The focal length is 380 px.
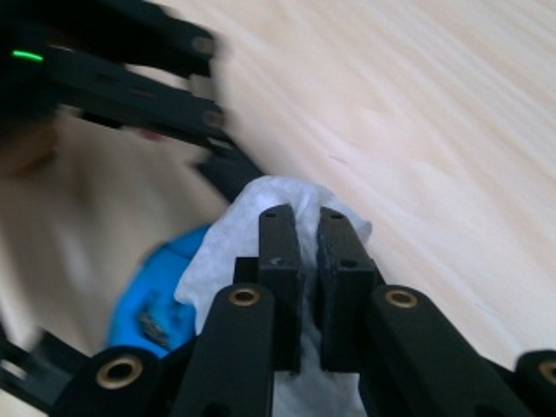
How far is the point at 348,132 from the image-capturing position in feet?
0.557

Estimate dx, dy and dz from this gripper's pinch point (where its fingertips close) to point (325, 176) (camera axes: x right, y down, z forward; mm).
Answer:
(16, -20, 47)

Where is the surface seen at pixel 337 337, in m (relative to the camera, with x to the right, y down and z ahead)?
(0.011, 0.025, 0.072)

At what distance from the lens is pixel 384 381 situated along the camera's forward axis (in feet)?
0.205

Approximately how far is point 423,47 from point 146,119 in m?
0.149

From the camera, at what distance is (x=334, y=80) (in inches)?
7.21

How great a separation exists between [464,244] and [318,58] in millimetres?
111

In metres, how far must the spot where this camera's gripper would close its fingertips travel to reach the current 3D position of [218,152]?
0.035

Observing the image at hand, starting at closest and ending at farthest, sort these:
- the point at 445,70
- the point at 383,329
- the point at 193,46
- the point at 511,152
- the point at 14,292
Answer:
the point at 383,329, the point at 193,46, the point at 14,292, the point at 511,152, the point at 445,70

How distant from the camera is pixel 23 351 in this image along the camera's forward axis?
93 millimetres

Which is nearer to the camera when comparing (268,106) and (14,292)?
(14,292)

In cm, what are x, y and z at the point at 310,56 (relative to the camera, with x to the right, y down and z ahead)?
(1.6, -7.7, 19.1)

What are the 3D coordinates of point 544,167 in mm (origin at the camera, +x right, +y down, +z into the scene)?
(110, -17, 159)

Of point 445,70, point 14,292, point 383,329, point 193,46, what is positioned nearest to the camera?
point 383,329

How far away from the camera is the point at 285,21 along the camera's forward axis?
0.664 ft

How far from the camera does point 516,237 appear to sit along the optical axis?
14.6cm

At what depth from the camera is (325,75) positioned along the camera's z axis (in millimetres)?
185

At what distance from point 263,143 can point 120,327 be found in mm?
98

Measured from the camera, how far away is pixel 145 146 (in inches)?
6.65

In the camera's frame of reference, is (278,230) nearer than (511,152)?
Yes

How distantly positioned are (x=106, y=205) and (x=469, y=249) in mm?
146

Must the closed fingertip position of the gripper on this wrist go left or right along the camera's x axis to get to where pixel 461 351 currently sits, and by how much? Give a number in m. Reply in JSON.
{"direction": "right", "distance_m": 0.022}

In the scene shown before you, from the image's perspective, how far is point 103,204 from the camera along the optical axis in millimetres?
157

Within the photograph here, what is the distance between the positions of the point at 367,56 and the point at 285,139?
6.5 cm

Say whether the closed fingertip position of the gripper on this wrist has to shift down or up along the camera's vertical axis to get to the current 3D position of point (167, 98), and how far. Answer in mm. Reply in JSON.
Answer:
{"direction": "up", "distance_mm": 38}

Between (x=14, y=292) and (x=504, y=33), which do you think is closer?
(x=14, y=292)
